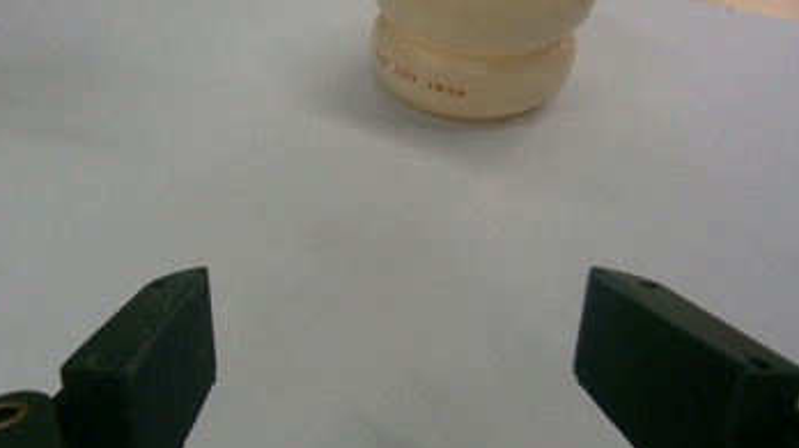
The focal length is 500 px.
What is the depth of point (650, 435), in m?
0.081
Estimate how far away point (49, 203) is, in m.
0.218
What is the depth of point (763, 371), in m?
0.064
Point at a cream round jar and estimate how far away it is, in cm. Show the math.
Pixel: (481, 58)
Edges: (375, 60), (572, 60)
Size in the image = 572 - 375 = 197 px
Actual size ≈ 9.3 cm
Depth = focal length · actual size / size in the image = 500 · 9.3 / 197 = 23.6 cm
